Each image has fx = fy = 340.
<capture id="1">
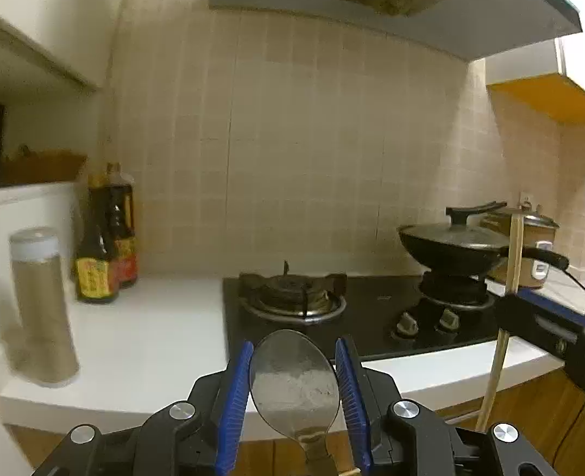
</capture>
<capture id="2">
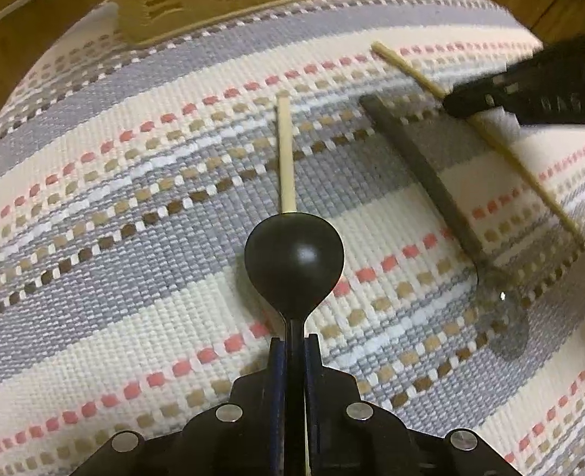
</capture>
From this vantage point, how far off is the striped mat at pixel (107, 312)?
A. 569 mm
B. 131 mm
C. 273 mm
B.
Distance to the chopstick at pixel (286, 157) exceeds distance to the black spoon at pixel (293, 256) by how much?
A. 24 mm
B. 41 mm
B.
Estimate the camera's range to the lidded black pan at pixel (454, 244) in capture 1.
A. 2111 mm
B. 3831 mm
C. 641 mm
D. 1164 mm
C.
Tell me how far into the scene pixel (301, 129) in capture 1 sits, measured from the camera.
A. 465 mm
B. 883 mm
B.
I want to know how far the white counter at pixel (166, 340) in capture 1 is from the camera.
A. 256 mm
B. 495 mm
B.
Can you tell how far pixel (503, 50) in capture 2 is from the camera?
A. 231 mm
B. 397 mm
A.
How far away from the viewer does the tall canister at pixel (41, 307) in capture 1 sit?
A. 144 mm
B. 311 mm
B.
